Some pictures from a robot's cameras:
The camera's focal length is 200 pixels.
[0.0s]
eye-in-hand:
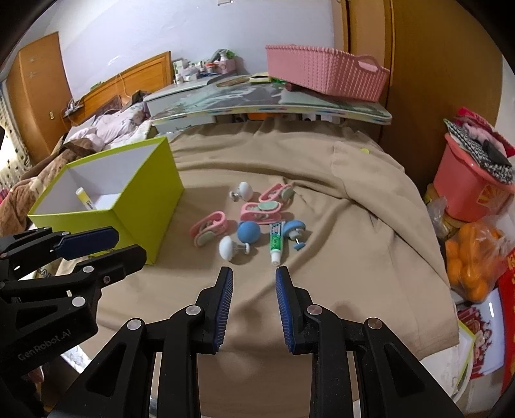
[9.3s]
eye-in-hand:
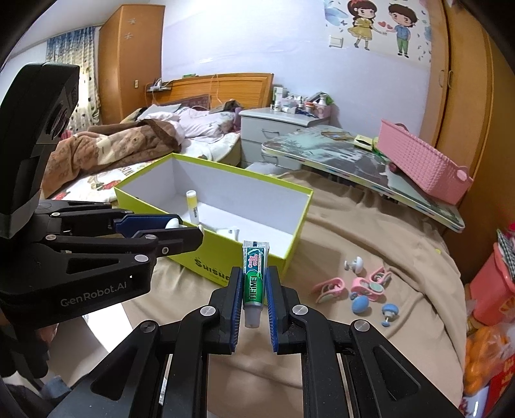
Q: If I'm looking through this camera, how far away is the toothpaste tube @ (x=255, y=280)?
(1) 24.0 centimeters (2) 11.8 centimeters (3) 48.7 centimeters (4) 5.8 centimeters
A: (2)
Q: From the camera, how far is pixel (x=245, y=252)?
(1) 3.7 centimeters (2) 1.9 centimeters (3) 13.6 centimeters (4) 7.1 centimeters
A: (3)
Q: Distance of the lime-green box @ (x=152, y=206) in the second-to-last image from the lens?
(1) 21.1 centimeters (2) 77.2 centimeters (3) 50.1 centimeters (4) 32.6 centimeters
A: (1)
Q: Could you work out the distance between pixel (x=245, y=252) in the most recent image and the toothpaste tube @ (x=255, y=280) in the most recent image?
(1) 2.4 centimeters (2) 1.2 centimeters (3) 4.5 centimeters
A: (1)
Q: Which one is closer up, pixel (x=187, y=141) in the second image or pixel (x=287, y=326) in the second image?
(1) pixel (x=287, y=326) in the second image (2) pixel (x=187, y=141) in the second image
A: (1)
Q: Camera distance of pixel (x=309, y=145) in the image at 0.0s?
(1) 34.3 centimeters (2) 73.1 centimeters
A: (1)
